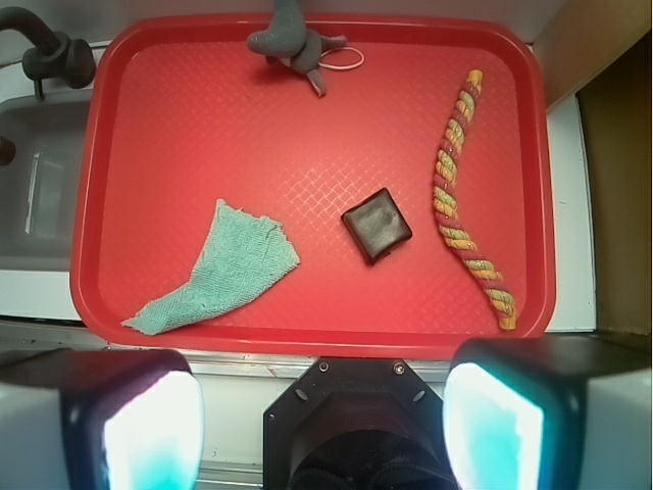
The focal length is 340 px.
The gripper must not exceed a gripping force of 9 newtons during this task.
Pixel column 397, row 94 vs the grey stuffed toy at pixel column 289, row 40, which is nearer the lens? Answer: The grey stuffed toy at pixel column 289, row 40.
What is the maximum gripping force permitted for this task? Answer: The maximum permitted gripping force is 9 newtons.
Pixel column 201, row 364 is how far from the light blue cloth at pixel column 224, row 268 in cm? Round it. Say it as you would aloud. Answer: Eight centimetres.
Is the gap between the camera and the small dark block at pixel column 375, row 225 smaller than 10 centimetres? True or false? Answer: False.
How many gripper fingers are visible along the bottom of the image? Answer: Two gripper fingers are visible.
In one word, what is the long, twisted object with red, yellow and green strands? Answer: Rope
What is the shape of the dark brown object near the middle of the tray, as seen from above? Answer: The dark brown object is roughly square.
